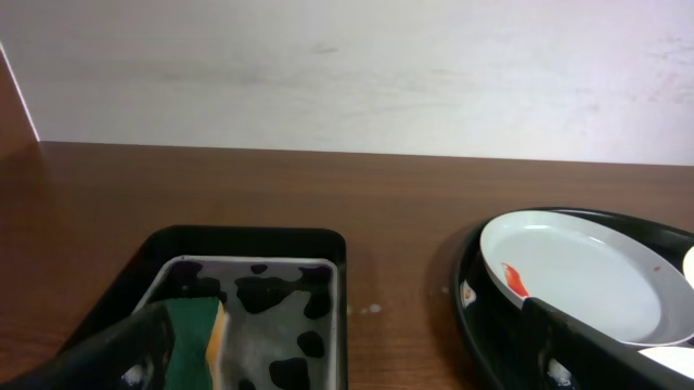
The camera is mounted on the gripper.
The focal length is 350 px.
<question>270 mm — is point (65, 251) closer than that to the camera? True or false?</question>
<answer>False.</answer>
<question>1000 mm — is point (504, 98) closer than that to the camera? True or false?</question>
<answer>True.</answer>
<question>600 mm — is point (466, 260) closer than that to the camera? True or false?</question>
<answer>True.</answer>
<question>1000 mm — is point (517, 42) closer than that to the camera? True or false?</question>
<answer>True.</answer>
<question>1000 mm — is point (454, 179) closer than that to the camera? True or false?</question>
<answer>True.</answer>
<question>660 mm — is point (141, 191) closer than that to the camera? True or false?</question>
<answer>True.</answer>
